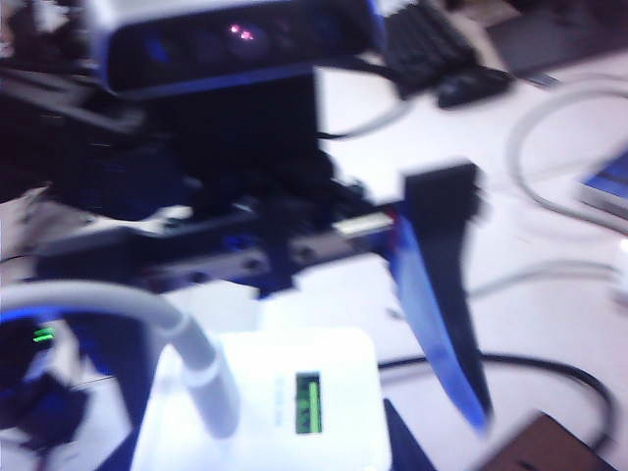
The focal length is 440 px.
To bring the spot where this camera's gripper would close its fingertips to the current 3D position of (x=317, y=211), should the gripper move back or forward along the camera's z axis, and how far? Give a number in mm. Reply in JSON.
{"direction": "forward", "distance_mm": 68}

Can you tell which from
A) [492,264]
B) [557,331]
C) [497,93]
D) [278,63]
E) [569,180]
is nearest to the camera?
[278,63]

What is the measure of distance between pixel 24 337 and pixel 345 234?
0.358 metres

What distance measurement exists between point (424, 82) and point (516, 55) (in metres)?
0.152

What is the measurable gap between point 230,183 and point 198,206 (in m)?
0.015

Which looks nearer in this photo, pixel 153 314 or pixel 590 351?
pixel 153 314

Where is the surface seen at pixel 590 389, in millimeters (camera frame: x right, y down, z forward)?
(199, 114, 330)

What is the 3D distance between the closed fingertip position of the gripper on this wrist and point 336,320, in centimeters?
36.7

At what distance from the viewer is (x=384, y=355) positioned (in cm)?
40.9

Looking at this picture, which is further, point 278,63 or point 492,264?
point 492,264

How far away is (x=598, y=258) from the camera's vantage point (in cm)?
40.9

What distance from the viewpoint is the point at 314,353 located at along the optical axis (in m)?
0.094

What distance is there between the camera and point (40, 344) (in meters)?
0.404

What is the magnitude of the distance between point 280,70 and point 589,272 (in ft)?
1.262

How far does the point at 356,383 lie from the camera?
0.290 ft

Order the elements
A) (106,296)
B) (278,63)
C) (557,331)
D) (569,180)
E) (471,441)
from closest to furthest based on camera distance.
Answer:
(106,296), (278,63), (471,441), (557,331), (569,180)

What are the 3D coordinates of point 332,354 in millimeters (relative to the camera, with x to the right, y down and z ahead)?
(3, 25, 93)

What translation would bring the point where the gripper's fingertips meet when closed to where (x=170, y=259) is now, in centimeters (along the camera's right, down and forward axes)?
(-4.5, -2.8, 6.6)

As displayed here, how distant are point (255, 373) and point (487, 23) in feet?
3.116

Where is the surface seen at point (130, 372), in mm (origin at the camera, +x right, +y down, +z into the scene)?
(-61, 44, 144)

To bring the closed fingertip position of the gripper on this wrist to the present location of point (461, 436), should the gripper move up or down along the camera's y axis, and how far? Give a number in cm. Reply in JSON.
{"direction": "down", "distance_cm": 11.5}

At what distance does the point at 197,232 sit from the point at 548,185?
452mm

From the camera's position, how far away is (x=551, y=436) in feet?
0.944

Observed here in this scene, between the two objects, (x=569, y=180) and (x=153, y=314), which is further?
(x=569, y=180)

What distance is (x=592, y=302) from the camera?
1.244 feet

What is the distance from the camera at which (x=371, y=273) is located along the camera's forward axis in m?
0.490

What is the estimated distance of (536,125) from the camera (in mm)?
585
